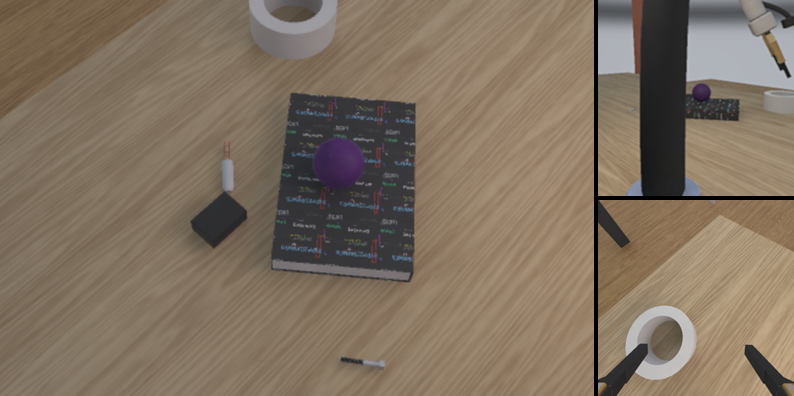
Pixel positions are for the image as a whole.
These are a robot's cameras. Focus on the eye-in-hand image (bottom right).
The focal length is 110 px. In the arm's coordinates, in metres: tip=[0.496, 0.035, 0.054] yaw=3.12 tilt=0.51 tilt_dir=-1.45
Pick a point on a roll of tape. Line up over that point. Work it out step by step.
Roll of tape: pixel (644, 336)
Spot straight below the gripper: (701, 345)
Offset right in the picture ≈ -0.104 m
Offset up in the picture ≈ 0.016 m
Picture right, in the arm's axes = (cos(yaw), sin(yaw)) = (cos(3.12), sin(3.12)) = (-1.000, 0.022)
Picture up, in the arm's axes = (-sin(yaw), cos(yaw)) = (-0.022, -1.000)
Move = offset right × picture right + offset up × picture up = -0.104 × (-1.000, 0.022) + 0.016 × (-0.022, -1.000) = (0.104, -0.018) m
Goal = tip + move = (0.496, 0.035) + (0.104, -0.018) = (0.600, 0.017) m
Distance to move = √(0.104² + (-0.018)²) = 0.106 m
Already lined up (within 0.02 m)? 0.106 ≥ 0.02, so no
